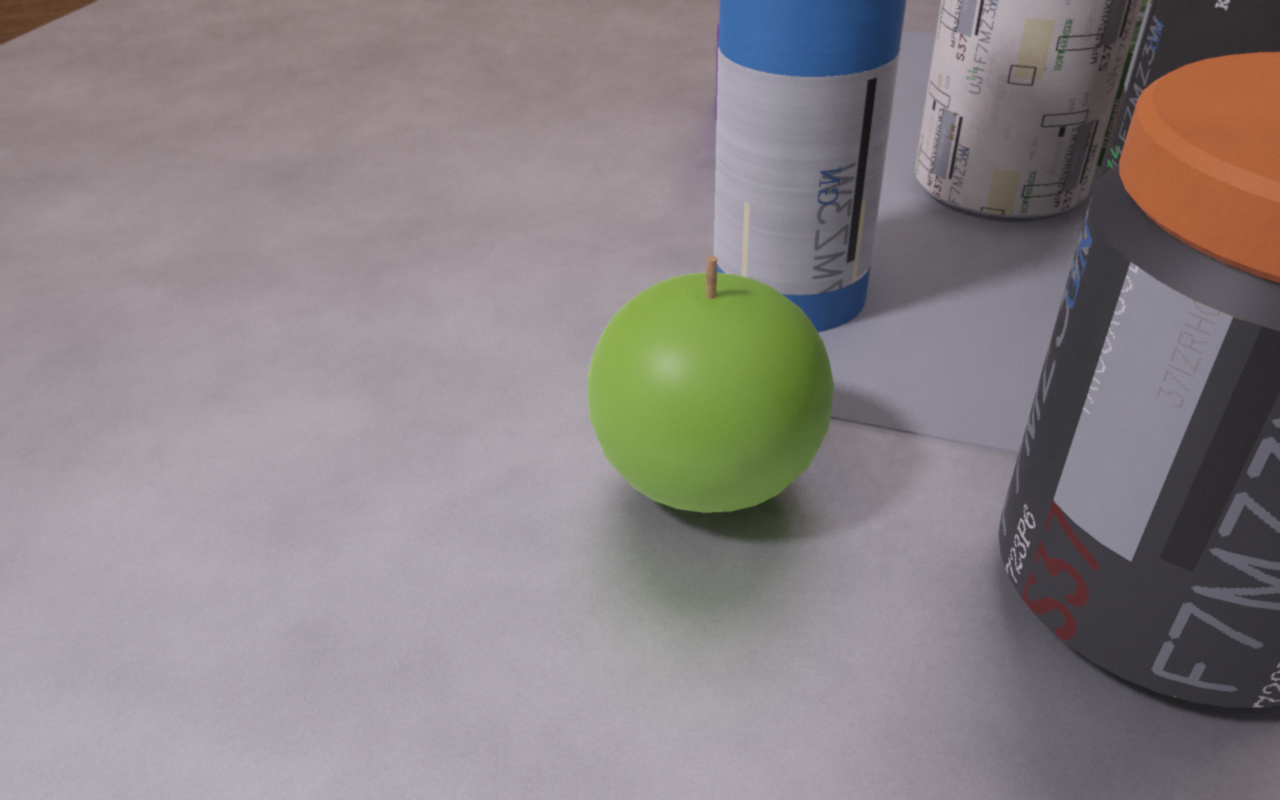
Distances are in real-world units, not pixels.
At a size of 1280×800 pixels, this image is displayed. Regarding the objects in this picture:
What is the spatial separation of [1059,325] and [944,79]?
18.8cm

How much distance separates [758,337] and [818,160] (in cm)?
8.1

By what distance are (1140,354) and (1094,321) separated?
0.012 meters

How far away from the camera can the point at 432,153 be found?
1.418 feet

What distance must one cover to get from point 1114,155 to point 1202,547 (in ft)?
0.523

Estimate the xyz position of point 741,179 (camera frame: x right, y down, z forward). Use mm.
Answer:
(30, -65, 289)

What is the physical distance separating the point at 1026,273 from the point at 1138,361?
0.180 meters

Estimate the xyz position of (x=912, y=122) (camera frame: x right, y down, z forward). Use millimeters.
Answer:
(124, -126, 441)

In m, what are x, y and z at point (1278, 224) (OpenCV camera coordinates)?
(0.094, -0.026, 0.144)

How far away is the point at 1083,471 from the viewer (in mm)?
188

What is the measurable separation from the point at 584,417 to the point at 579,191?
14.6cm

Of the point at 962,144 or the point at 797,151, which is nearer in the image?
the point at 797,151

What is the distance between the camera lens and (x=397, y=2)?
0.613 meters

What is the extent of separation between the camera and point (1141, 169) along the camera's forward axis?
0.165m

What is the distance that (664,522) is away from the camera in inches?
9.84

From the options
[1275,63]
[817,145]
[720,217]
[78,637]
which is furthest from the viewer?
[720,217]

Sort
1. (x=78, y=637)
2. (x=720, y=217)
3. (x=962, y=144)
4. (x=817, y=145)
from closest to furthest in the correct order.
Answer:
(x=78, y=637), (x=817, y=145), (x=720, y=217), (x=962, y=144)

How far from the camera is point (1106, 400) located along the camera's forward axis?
0.584 feet

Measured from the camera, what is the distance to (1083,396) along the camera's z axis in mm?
184

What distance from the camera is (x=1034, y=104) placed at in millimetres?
334

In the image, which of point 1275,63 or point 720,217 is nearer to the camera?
point 1275,63

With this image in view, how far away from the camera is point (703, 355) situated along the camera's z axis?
21.7cm
